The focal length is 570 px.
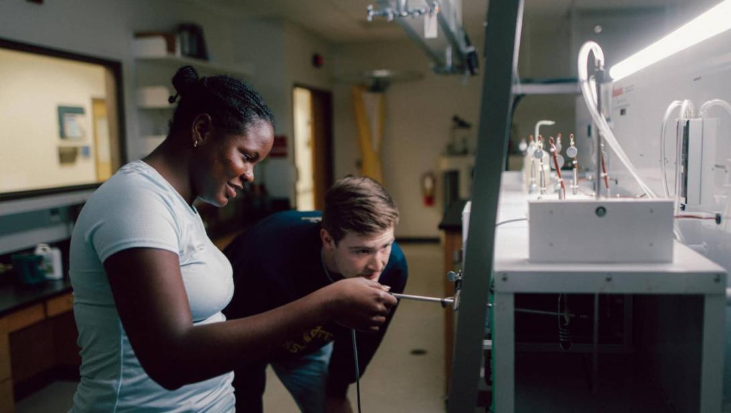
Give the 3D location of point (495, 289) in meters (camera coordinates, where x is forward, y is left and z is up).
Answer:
(0.87, -0.20, -0.13)

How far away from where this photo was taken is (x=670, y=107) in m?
1.34

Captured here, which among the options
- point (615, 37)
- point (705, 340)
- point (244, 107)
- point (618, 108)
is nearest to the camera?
point (705, 340)

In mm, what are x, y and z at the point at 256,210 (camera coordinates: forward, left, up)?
(5223, 1001, -37)

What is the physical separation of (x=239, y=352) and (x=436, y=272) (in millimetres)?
4898

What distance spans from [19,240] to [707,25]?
125 inches

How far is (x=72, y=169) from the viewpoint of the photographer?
4516 mm

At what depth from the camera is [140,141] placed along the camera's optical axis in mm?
3982

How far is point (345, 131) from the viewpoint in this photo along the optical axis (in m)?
7.31

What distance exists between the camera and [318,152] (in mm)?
7215

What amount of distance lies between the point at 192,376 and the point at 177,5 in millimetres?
4249

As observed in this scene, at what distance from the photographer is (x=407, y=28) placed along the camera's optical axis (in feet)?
8.04

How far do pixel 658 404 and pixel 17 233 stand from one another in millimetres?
3050

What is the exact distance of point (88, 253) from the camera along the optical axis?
0.94 metres

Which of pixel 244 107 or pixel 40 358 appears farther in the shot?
pixel 40 358

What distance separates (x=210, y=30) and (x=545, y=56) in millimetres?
3803

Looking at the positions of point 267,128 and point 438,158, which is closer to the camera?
point 267,128

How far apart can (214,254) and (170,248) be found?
25cm

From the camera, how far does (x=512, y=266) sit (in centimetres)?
88

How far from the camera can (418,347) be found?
3.73m

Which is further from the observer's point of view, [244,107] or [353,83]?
[353,83]

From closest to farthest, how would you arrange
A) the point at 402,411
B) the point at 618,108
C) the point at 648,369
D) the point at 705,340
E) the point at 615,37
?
the point at 705,340 → the point at 648,369 → the point at 618,108 → the point at 402,411 → the point at 615,37

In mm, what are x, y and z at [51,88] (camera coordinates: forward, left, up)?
(4188, 2309, 869)
